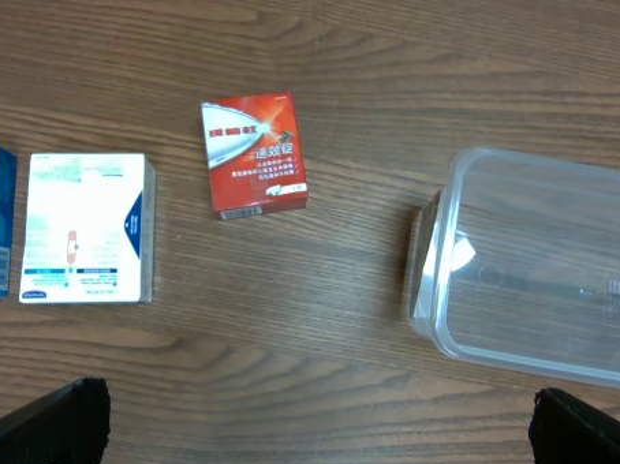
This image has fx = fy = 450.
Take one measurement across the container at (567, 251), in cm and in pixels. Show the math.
True size ~ 13.8 cm
Edges: (573, 378), (608, 170)
Size in pixels = sqrt((608 - 573)**2 + (378 - 170)**2) = 211 px
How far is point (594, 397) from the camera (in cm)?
35.9
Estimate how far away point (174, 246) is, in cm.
34.7
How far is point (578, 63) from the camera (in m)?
0.40
